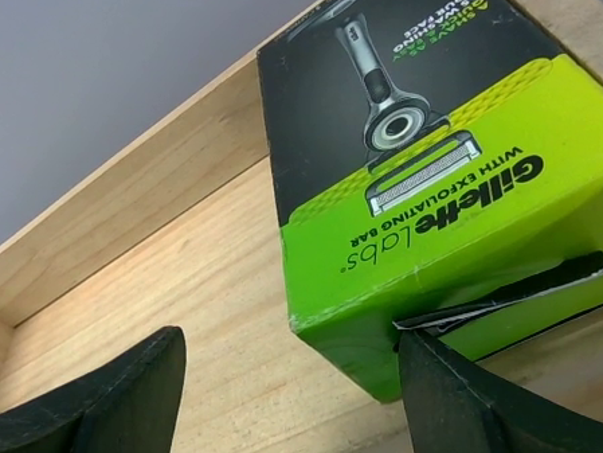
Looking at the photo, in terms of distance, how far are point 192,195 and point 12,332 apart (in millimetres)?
181

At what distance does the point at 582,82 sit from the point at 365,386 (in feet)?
0.33

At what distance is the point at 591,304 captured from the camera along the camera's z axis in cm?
14.3

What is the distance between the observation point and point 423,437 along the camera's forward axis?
11.8 cm

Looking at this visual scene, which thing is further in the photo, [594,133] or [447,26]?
[447,26]

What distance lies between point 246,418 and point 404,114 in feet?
0.42

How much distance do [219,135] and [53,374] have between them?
0.18 meters

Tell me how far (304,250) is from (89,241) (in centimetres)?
23.2

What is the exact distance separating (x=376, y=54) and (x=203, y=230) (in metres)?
0.15

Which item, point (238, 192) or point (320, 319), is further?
point (238, 192)

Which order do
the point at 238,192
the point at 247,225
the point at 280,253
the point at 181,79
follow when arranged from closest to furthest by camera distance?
the point at 280,253 → the point at 247,225 → the point at 238,192 → the point at 181,79

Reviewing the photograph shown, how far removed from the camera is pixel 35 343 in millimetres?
349

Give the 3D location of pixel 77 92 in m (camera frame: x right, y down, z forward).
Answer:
(-0.147, -0.088, 0.350)

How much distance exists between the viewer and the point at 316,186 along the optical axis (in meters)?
0.17

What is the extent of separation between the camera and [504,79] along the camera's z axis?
0.498 ft

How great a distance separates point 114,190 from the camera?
0.32m

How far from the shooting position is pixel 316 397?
0.621 feet

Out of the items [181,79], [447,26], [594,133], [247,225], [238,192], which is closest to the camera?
[594,133]

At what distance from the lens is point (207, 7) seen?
332mm

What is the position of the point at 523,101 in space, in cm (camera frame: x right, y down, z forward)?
(5.9, -3.3, 14.3)

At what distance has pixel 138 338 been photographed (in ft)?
0.92

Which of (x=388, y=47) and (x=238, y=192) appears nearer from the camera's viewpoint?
(x=388, y=47)

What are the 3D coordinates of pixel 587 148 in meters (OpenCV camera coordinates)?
(0.065, -0.018, 0.122)
